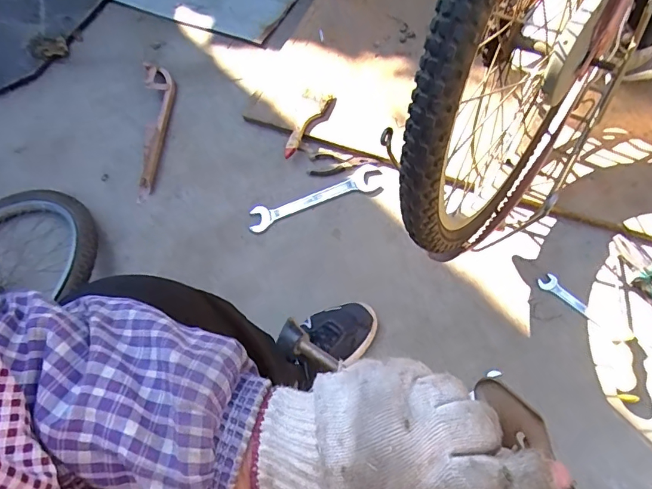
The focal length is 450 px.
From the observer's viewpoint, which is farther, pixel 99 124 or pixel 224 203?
pixel 99 124

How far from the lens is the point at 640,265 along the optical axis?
72.9 cm

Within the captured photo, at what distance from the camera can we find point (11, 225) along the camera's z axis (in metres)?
1.051

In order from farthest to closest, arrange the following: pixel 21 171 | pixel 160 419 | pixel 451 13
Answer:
1. pixel 21 171
2. pixel 451 13
3. pixel 160 419

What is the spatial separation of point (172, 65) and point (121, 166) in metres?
0.317

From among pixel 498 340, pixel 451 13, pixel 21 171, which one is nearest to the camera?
pixel 451 13

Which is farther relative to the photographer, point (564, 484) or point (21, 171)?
point (21, 171)

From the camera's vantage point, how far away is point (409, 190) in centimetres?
42.0

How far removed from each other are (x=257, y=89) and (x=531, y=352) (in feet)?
2.620

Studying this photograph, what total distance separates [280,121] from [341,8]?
1.324 ft

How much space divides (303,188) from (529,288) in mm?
470

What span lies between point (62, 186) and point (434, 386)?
1147mm

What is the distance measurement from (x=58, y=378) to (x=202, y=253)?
64.5cm

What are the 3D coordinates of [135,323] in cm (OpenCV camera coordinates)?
(-12.2, 5.1, 28.6)

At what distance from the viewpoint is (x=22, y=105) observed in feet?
3.769

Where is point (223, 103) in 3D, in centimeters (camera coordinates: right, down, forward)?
(-24.0, -32.9, 104.2)

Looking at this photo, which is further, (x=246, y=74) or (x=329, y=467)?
(x=246, y=74)

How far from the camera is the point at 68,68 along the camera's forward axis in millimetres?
1181

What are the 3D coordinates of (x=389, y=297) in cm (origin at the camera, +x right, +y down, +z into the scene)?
(11.3, 9.4, 79.6)

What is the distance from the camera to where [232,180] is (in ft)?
3.146

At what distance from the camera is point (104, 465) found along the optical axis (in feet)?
0.805

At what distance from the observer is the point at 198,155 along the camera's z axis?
1008mm

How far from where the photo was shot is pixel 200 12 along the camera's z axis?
1.183 metres
